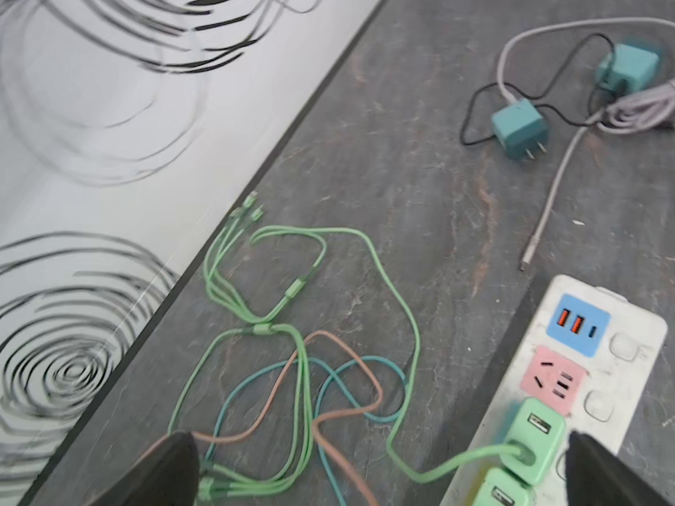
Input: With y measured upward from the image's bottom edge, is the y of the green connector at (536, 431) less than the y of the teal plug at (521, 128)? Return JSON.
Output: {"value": "yes"}
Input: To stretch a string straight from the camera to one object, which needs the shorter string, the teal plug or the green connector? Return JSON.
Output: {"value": "the green connector"}
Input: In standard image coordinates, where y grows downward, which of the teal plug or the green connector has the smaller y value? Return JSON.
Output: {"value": "the teal plug"}
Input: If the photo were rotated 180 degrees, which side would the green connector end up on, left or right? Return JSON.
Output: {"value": "left"}
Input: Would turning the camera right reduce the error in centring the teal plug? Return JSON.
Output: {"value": "yes"}
